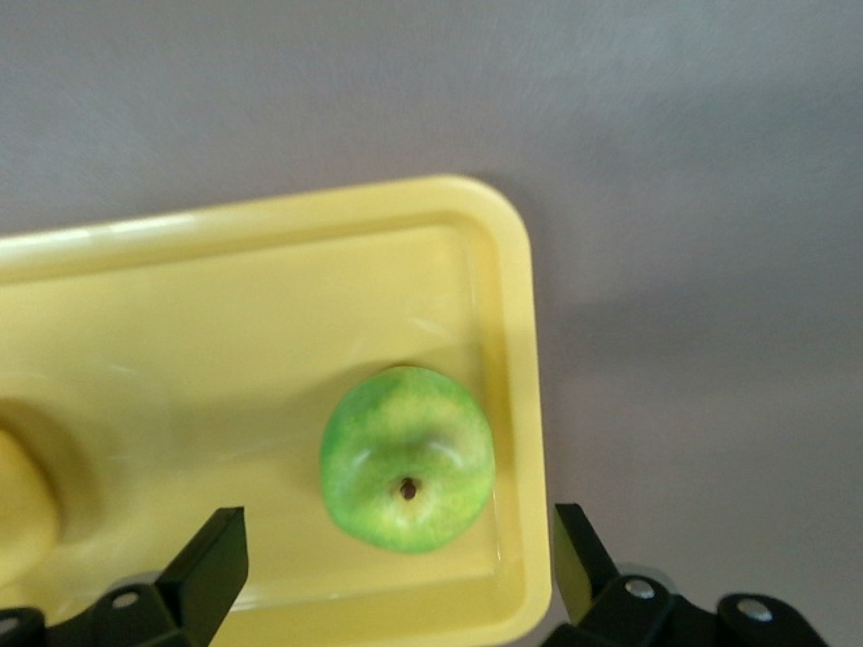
For the tool tip to get to the tray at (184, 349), move it 0.110 m left, 0.037 m up and 0.094 m forward.
Distance from the claw tips to the small round bright green apple is estimated at 0.047 m.
